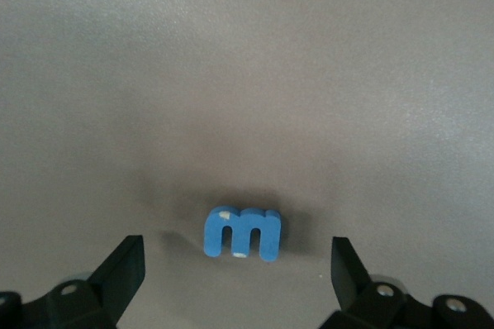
How far above or below the gripper's pointing line does the small blue letter sit in the in-hand camera in centimeters? Count down as positive. Answer: -2.3
To get my fingers lined up with the small blue letter, which way and how far do I move sideways in centimeters? Count right as positive. Answer: +0.4
